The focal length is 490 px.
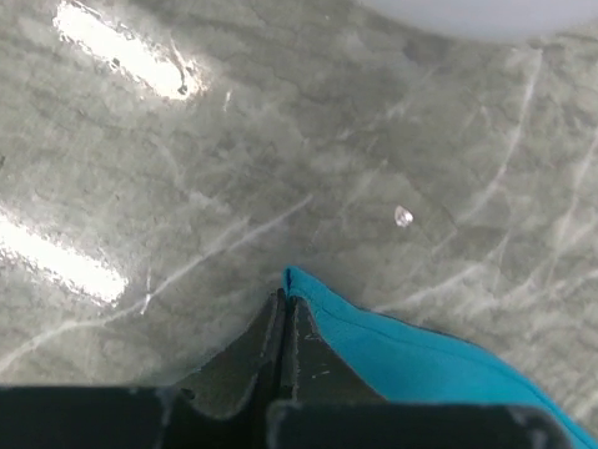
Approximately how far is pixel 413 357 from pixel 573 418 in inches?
3.38

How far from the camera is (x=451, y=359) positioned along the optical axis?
181mm

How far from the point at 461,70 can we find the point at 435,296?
8.0cm

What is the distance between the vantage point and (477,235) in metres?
0.178

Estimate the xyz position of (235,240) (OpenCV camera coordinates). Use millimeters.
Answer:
(-21, 5, 162)

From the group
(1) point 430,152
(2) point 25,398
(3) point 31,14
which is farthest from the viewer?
(1) point 430,152

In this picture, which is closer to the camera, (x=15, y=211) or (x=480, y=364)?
(x=15, y=211)

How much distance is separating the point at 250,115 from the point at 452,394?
0.413 ft

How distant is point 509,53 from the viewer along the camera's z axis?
6.58 inches

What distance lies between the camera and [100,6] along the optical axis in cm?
14.3

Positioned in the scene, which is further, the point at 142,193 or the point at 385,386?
the point at 385,386

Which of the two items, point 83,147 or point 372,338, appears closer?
point 83,147

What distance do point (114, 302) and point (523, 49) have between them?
0.162m

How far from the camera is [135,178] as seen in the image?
0.504ft

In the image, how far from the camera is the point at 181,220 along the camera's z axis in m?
0.158

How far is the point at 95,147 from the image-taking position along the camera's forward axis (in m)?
0.150

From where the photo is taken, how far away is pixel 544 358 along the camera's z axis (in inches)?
7.61

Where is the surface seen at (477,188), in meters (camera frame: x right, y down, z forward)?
(0.064, -0.013, 0.174)

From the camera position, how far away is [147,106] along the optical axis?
0.150 meters

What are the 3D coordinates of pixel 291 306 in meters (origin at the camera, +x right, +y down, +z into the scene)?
(-0.002, 0.023, 0.135)

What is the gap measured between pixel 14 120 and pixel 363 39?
10.9cm

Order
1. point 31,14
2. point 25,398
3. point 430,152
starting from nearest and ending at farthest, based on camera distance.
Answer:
point 25,398 < point 31,14 < point 430,152

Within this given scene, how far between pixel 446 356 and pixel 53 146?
0.498 feet
